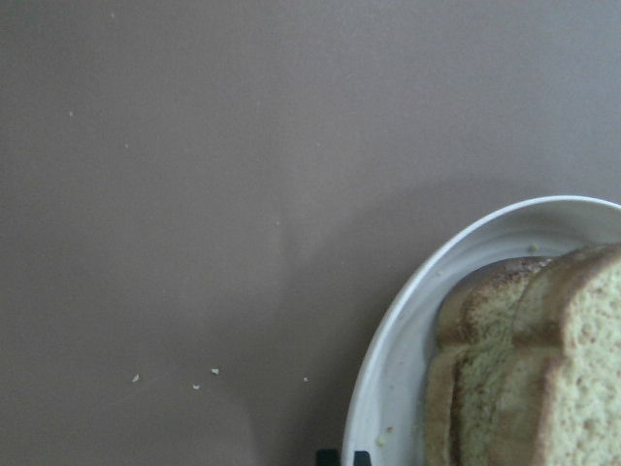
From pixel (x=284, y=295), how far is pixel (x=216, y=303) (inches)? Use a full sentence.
Going straight from pixel (x=284, y=295) to pixel (x=216, y=303) covers 1.3 inches.
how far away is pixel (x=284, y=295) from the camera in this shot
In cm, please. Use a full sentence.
The estimated depth of pixel (x=284, y=295) from the camera is 22.3 centimetres.
